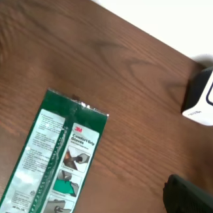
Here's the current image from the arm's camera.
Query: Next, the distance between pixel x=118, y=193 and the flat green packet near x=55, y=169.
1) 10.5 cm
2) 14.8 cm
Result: 2)
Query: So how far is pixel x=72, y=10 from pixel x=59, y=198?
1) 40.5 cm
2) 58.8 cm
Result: 1)
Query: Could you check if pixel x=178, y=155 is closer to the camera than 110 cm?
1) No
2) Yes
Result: 2)
